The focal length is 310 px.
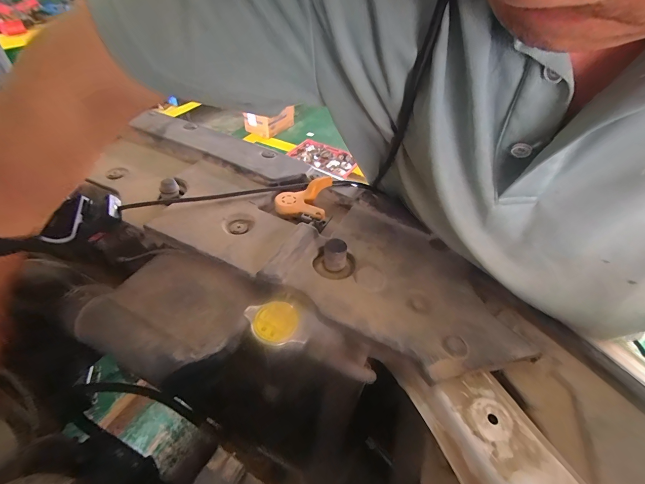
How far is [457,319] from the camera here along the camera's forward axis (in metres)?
0.292

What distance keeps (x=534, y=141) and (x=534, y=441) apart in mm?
214

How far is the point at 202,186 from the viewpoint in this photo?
40.1 centimetres

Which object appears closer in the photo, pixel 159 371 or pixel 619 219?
pixel 619 219

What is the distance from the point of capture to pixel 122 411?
1129 millimetres

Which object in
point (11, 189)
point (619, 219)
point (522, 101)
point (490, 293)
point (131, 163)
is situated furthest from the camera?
point (131, 163)

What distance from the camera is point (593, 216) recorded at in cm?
20.9

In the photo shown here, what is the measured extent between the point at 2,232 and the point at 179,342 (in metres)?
0.181

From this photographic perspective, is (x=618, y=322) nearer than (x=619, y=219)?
No

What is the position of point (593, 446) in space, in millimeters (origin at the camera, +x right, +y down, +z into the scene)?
(203, 153, 232)

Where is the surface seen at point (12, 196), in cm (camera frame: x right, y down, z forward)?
(-25.7, -3.8, 25.7)

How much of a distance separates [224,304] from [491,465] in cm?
26.9

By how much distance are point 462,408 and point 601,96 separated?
224 millimetres

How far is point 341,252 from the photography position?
31.2 cm

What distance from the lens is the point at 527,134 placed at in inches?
7.50

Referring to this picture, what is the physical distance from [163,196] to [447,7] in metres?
0.345

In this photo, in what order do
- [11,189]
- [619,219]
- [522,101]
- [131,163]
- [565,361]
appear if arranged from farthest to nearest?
[131,163] → [565,361] → [11,189] → [619,219] → [522,101]

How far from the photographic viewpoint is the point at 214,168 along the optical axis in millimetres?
424

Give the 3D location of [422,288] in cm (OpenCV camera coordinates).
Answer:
(10.0, 4.7, 31.0)

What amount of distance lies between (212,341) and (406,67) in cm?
28.5

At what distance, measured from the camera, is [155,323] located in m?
0.312

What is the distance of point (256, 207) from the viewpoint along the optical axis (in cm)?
38.2

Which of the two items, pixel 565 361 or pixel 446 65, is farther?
pixel 565 361
